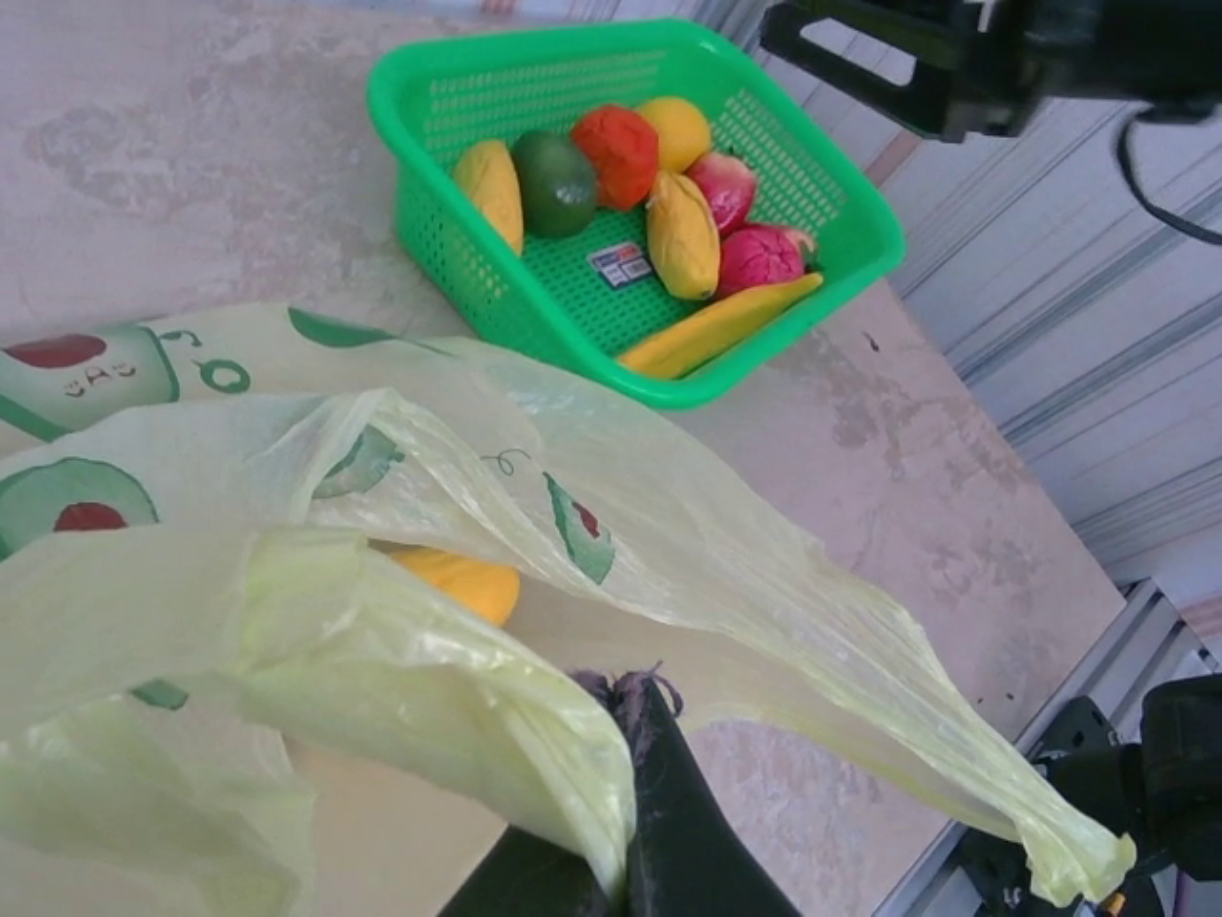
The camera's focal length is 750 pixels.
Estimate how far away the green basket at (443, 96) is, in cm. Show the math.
Physical size ≈ 26.8 cm
Opposite edges: (486, 35), (762, 362)
Apparent size = √((762 − 486)² + (362 − 35)²) = 428 px
Depth = focal length × physical size ÷ apparent size = 750 × 26.8 ÷ 428 = 47.0 cm
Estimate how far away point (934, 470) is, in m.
0.614
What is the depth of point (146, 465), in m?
0.166
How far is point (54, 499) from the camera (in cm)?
15.6
